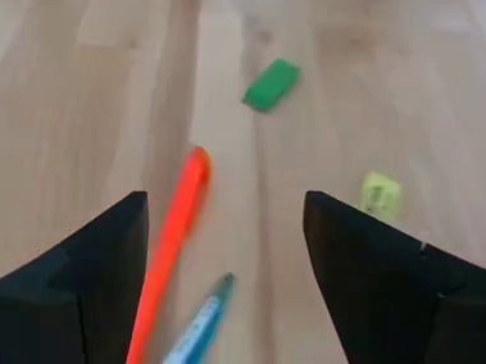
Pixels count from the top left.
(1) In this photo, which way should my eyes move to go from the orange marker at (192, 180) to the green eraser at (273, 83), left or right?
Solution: right
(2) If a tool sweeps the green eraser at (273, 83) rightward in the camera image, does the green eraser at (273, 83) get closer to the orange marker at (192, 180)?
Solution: no
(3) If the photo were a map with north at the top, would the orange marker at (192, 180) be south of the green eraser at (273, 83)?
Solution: yes
